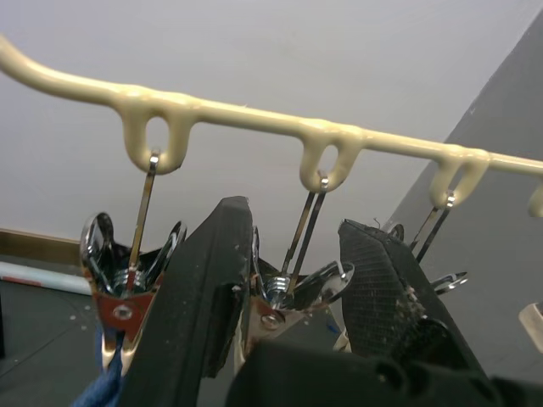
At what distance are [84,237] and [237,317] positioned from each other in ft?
0.18

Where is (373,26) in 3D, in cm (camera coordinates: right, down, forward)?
(18.6, -31.9, 59.6)

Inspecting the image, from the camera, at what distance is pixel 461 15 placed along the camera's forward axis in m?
0.60

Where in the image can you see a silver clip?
(284, 292)

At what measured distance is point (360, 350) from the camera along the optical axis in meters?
0.07

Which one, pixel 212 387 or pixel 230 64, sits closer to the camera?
pixel 212 387

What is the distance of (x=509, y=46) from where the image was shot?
2.118 feet

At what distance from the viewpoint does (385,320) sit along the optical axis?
0.226 feet

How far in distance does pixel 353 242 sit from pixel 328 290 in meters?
0.01

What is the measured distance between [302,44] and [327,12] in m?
0.07

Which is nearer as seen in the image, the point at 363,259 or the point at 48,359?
the point at 363,259

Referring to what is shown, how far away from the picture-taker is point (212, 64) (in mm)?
604

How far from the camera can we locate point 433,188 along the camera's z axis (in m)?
0.14

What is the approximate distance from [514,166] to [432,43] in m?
0.63

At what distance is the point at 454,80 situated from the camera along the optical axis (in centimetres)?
67.8

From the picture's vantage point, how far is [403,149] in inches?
4.50

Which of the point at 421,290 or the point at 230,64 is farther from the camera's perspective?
the point at 230,64

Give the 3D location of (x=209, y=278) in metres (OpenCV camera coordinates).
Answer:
(-0.012, 0.014, 0.064)
